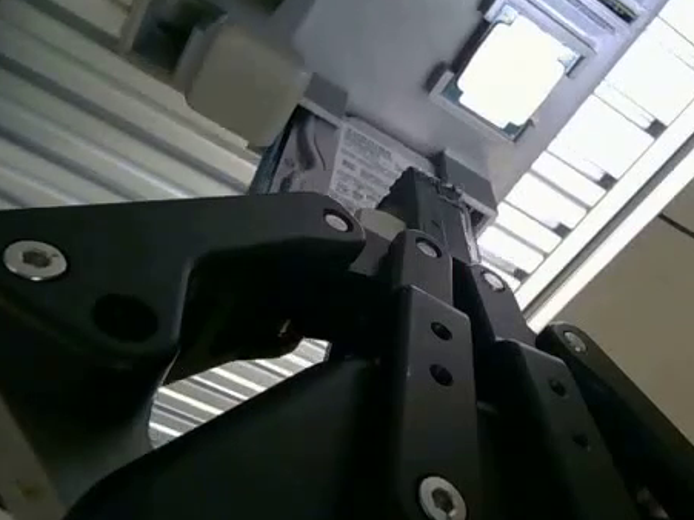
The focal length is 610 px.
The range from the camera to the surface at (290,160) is 25.1 centimeters.
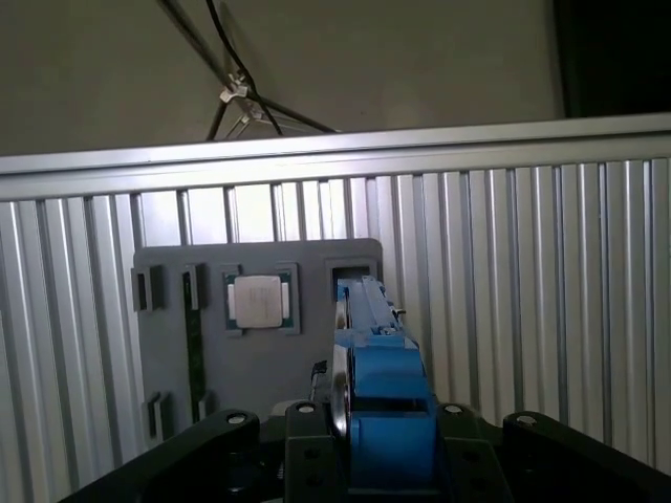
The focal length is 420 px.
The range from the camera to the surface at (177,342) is 34.3 centimeters.
